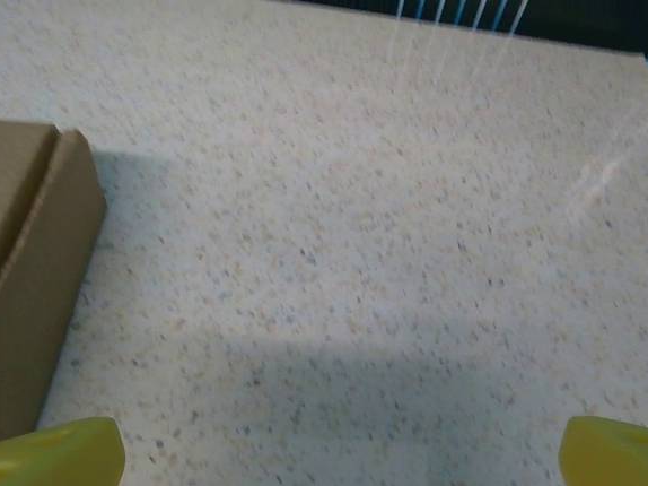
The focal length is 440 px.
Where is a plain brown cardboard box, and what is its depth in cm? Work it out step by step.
Position in the image: (36, 198)
Edges: (38, 124), (38, 417)
Span in the image = 417 - 124 = 293 px
True span ≈ 11.8 cm
Depth = focal length * true span / span in the image = 440 * 11.8 / 293 = 17.7 cm
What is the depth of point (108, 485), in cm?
9.0
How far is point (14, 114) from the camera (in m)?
0.261
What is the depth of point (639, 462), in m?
0.070
